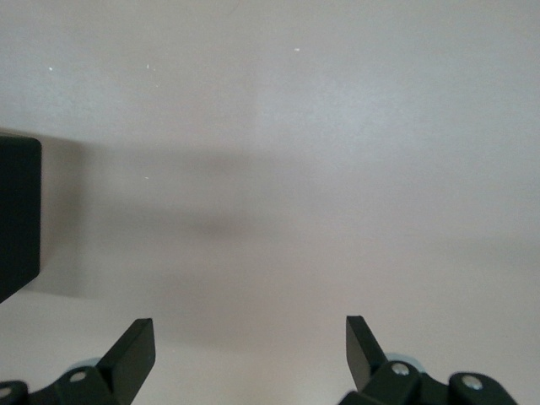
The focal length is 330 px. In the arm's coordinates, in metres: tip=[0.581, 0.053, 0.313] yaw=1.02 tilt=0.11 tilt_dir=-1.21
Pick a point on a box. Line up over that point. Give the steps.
Box: pixel (16, 219)
Spot straight below the gripper: (276, 200)
Gap right in the picture ≈ -0.359 m
Gap up in the picture ≈ -0.014 m
Picture right, in the arm's axes = (cos(yaw), sin(yaw)) = (cos(1.02), sin(1.02)) = (0.523, 0.852)
Picture up, in the arm's axes = (-sin(yaw), cos(yaw)) = (-0.852, 0.523)
Move = gap right × picture right + gap up × picture up = -0.359 × (0.523, 0.852) + (-0.014) × (-0.852, 0.523) = (-0.176, -0.313) m
Goal = tip + move = (0.581, 0.053) + (-0.176, -0.313) = (0.405, -0.260) m
Length of the move = √((-0.176)² + (-0.313)²) = 0.359 m
Already lined up (within 0.02 m)? 0.359 ≥ 0.02, so no
